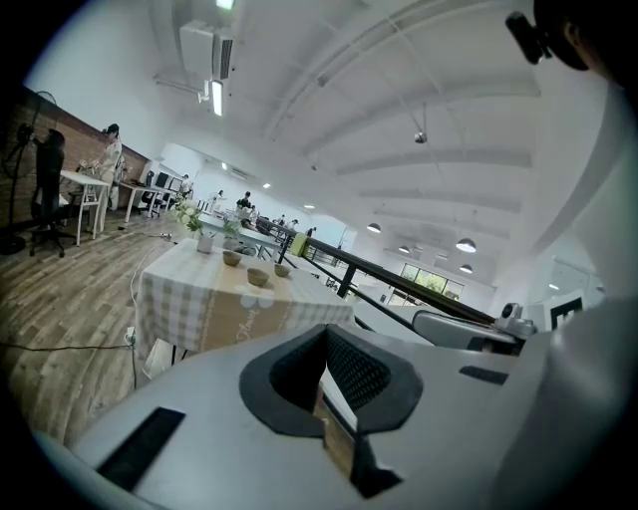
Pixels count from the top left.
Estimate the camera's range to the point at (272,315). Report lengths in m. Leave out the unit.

0.59

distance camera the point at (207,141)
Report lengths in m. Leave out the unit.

2.85

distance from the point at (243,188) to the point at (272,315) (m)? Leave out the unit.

5.79

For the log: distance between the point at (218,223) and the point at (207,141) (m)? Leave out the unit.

3.30

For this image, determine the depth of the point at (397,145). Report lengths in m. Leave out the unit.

2.68

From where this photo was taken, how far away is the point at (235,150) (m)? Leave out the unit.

3.31

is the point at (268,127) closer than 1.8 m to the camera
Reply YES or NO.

NO

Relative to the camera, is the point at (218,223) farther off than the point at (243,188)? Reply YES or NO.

NO

